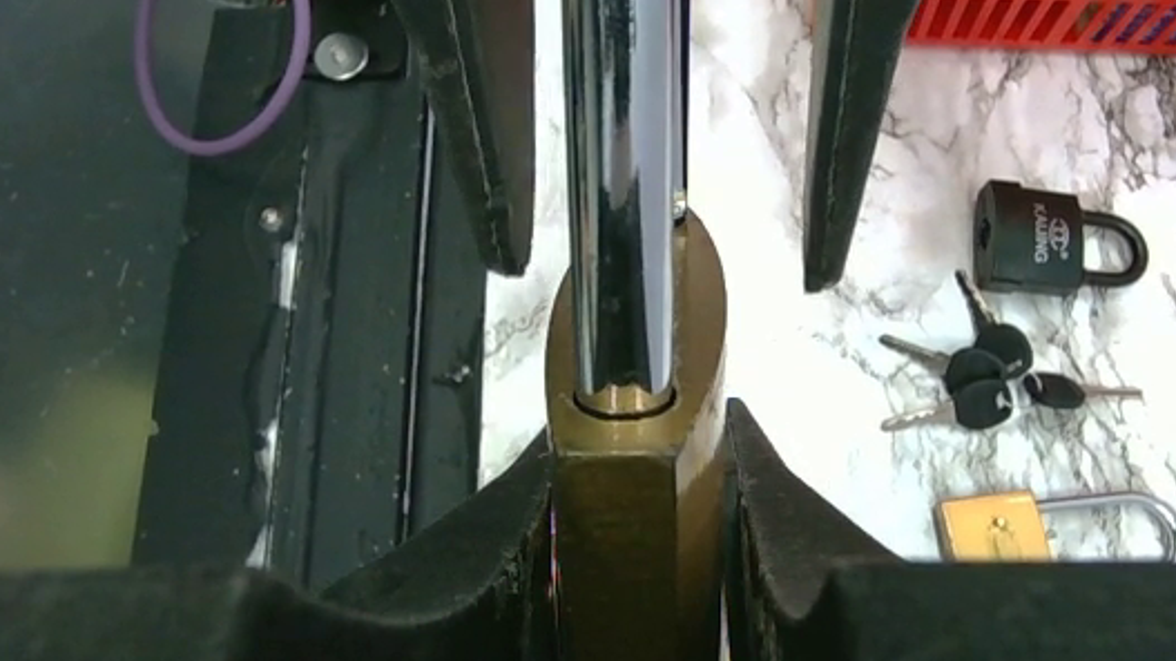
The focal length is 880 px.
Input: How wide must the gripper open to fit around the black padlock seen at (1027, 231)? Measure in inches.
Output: 2.1 in.
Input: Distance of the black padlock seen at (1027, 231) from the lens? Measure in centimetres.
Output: 44.0 cm.
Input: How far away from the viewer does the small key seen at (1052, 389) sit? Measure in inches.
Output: 16.9 in.
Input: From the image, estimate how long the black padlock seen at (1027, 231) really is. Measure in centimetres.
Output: 9.1 cm.
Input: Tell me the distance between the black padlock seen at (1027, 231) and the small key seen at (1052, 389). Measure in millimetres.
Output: 80 mm.
